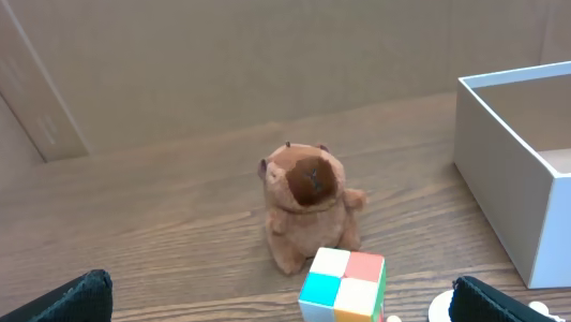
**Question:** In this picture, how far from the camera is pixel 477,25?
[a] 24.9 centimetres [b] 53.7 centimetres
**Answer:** [b]

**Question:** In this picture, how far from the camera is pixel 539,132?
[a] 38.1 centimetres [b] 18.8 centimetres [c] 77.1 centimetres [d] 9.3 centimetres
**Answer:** [a]

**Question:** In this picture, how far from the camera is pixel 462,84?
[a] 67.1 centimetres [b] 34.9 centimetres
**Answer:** [b]

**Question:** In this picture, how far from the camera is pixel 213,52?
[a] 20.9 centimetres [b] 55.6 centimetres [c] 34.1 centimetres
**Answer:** [b]

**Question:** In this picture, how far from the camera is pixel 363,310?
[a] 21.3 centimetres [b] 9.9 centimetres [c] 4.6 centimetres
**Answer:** [a]

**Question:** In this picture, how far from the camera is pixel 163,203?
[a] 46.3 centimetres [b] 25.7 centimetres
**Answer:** [a]

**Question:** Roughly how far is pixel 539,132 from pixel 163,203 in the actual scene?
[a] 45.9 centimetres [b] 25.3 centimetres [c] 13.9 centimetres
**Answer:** [a]

